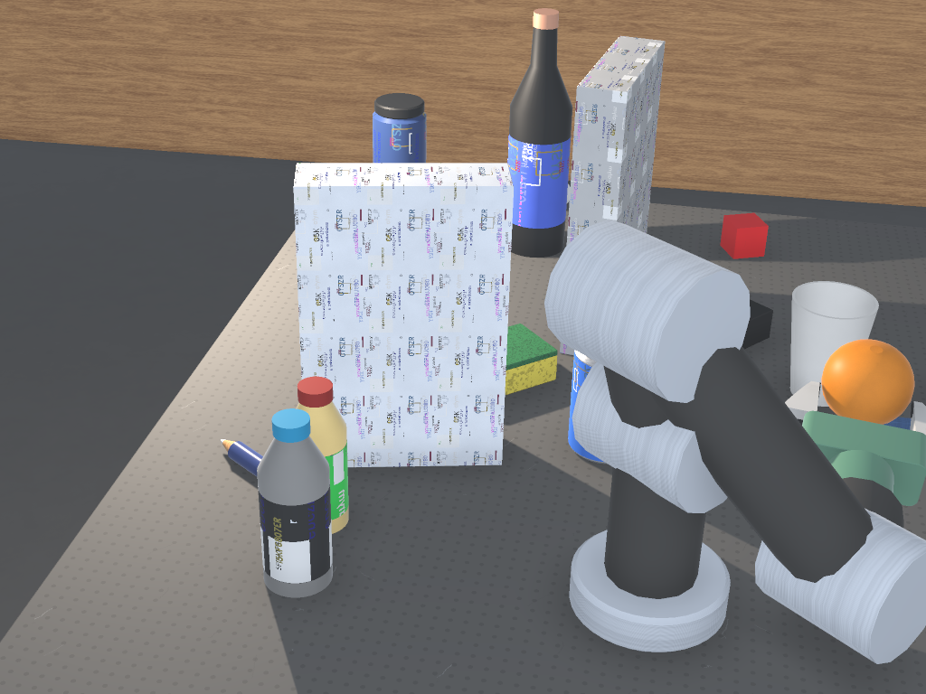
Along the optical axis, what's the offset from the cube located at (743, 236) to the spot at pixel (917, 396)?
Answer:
About -0.27 metres
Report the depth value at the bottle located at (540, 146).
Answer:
About 1.63 metres
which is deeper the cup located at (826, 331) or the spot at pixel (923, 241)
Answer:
The spot at pixel (923, 241)
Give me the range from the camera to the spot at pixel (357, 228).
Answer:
About 1.17 metres
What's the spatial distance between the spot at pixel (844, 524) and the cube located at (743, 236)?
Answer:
About 0.76 metres
